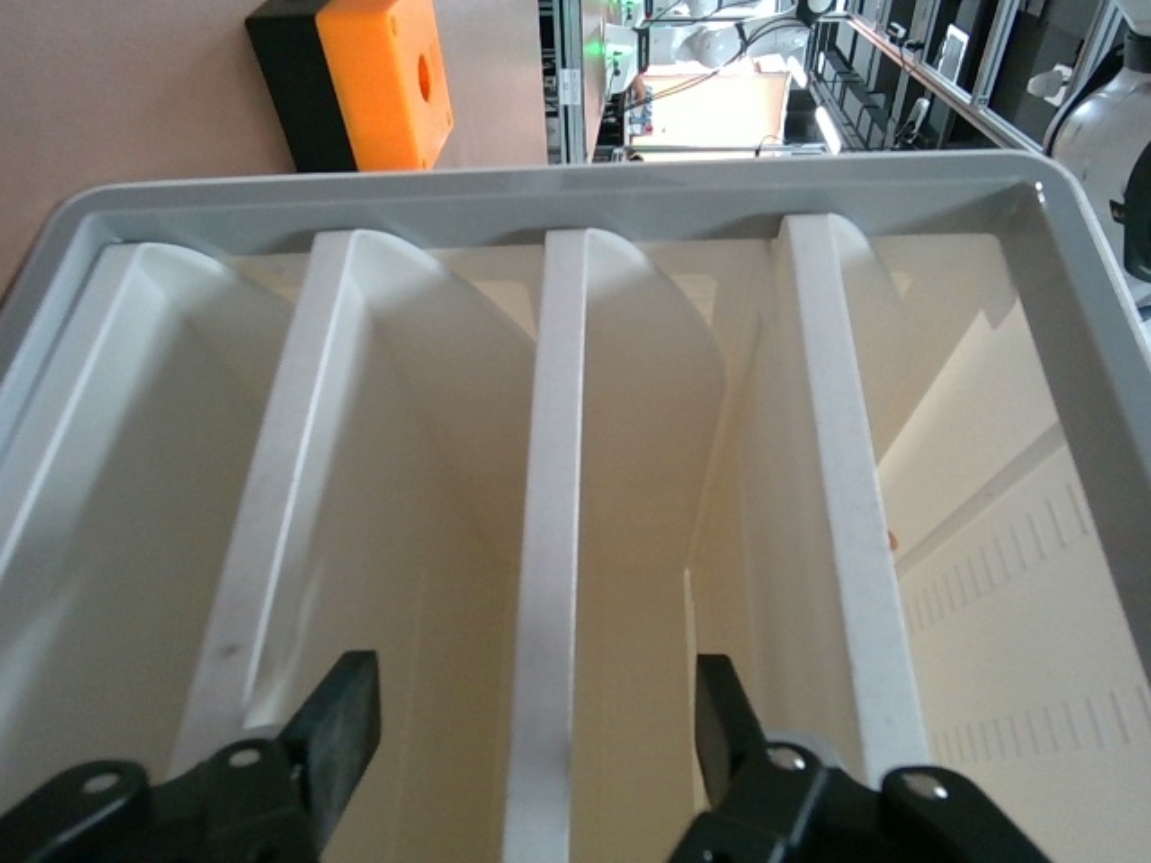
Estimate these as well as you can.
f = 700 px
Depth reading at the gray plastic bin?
About 11.0 in.
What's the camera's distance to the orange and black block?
About 12.4 in.
